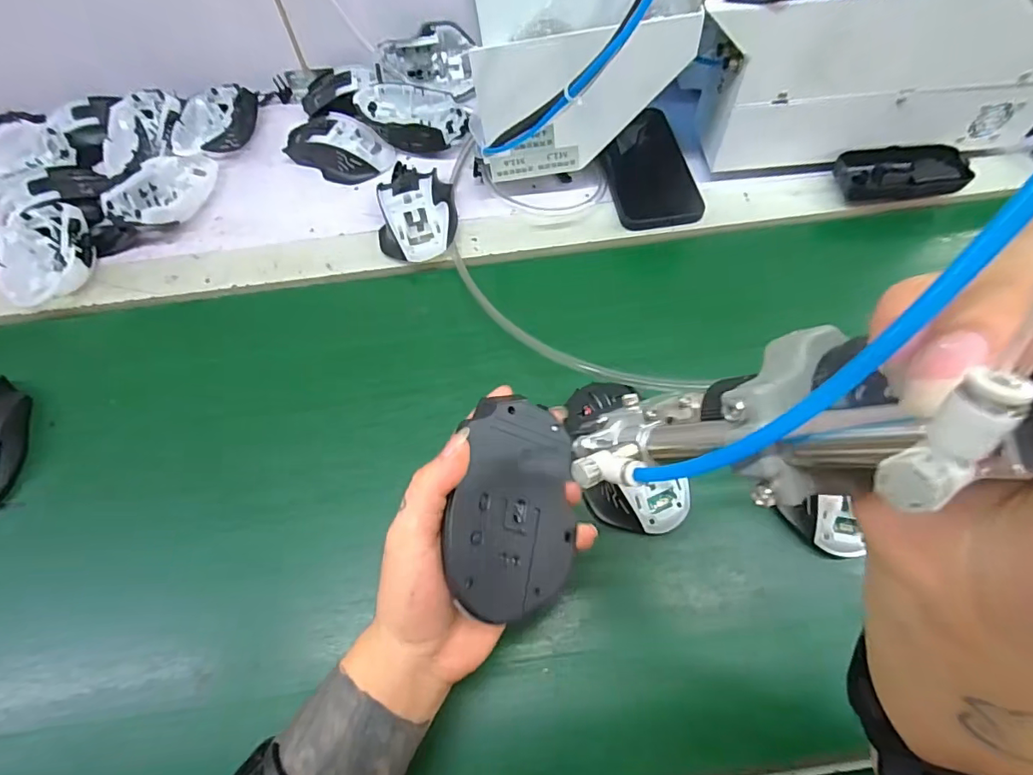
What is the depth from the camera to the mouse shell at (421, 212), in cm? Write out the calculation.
Edges: (400, 161), (401, 262)
Real size across the line of sight ≈ 9.5 cm
Apparent size = sqrt((401 - 400)^2 + (262 - 161)^2) = 101 px
Focal length ≈ 510 px
Depth = focal length * real size / apparent size = 510 * 9.5 / 101 = 48.0 cm
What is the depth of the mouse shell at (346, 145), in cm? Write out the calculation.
Edges: (295, 127), (382, 174)
Real size across the line of sight ≈ 10.2 cm
Apparent size = sqrt((382 - 295)^2 + (174 - 127)^2) = 99 px
Depth = focal length * real size / apparent size = 510 * 10.2 / 99 = 52.5 cm
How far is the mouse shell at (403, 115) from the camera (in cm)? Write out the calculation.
Edges: (354, 105), (469, 131)
Real size across the line of sight ≈ 12.3 cm
Apparent size = sqrt((469 - 354)^2 + (131 - 105)^2) = 118 px
Depth = focal length * real size / apparent size = 510 * 12.3 / 118 = 53.2 cm
